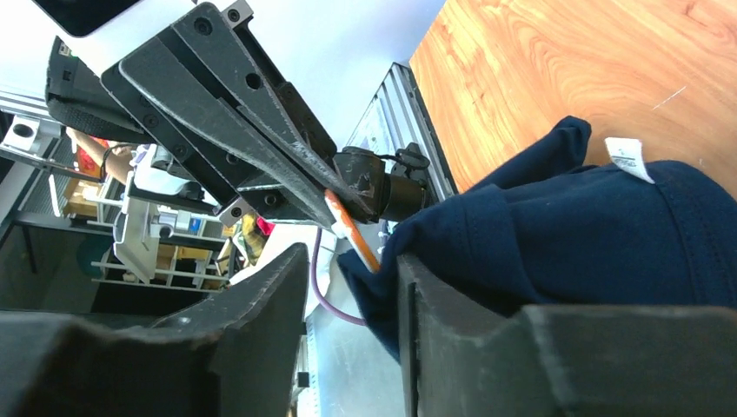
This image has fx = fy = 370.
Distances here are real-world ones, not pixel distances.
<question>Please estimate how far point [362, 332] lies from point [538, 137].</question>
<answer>397 mm</answer>
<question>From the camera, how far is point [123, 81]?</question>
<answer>164 mm</answer>
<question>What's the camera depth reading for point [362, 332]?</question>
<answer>599 mm</answer>
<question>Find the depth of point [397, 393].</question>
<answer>485 mm</answer>
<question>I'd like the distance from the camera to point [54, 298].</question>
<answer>3801 mm</answer>
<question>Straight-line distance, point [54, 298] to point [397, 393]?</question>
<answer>4691 mm</answer>
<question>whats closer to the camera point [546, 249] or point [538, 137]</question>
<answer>point [546, 249]</answer>
